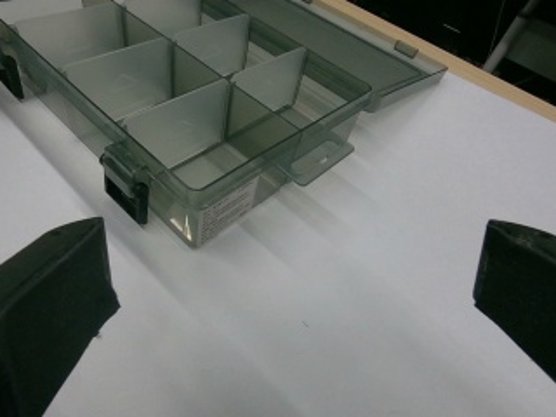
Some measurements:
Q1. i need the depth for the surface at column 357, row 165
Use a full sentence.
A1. The surface at column 357, row 165 sits 23.1 cm from the camera.

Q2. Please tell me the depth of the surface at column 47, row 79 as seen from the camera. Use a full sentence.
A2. The camera is separated from the surface at column 47, row 79 by 17.8 cm.

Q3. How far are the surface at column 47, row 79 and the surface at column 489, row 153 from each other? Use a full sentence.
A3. As the crow flies, the surface at column 47, row 79 to the surface at column 489, row 153 is 27.3 cm.

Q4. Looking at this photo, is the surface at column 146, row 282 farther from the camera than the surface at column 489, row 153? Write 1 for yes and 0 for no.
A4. 0

